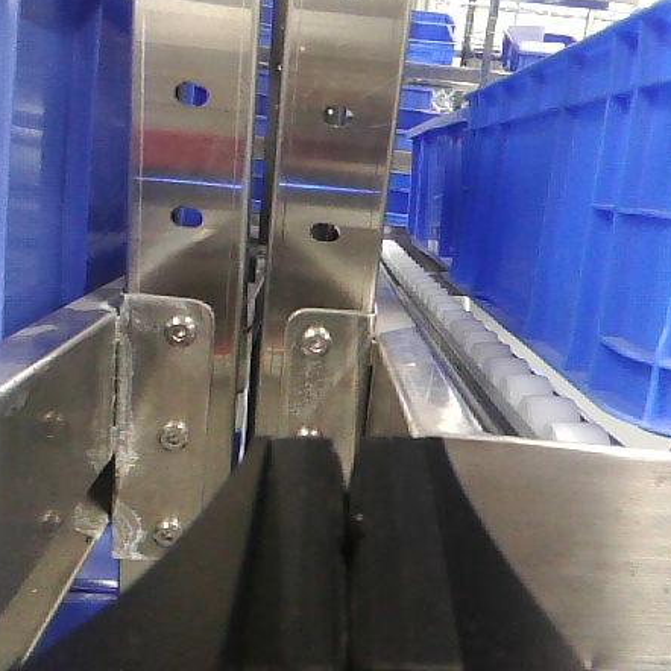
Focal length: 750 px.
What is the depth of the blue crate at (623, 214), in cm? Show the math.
True size ≈ 15.8 cm
Opposite edges: (623, 20), (623, 418)
Size in the image = 418 - 20 = 398 px
Depth = focal length * true size / size in the image = 750 * 15.8 / 398 = 29.8 cm
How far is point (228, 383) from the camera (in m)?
0.311
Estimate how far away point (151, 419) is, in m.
0.318
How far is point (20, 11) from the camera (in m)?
0.265
